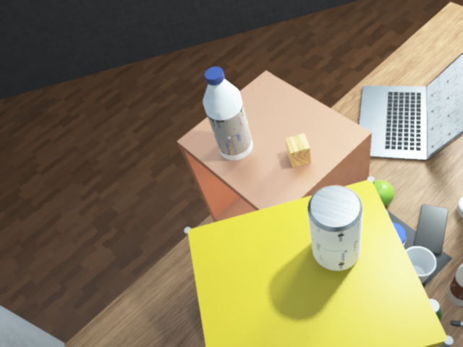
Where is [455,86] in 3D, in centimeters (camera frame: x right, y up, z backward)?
(71.1, 27.7, -146.4)

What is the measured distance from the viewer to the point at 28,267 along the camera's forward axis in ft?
8.50

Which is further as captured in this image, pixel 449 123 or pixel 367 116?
pixel 367 116

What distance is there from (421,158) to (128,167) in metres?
1.88

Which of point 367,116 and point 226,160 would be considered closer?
point 226,160

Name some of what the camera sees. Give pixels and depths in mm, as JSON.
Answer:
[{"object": "laptop", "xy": [414, 116], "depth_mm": 1579}, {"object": "can", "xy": [336, 227], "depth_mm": 542}]

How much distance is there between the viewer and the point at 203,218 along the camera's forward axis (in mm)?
2549

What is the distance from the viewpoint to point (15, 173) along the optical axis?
119.71 inches

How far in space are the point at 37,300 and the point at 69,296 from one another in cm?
18.1

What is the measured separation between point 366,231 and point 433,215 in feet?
2.64

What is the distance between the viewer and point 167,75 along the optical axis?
3317 mm

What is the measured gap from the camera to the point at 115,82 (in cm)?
339.0

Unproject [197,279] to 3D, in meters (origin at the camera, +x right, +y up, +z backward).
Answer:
(-0.049, -0.154, -0.672)

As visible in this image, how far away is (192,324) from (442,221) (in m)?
0.78

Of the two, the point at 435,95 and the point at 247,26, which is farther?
the point at 247,26

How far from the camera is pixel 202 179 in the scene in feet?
3.36

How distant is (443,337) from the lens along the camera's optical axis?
0.56 m

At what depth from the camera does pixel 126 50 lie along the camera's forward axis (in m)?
3.38
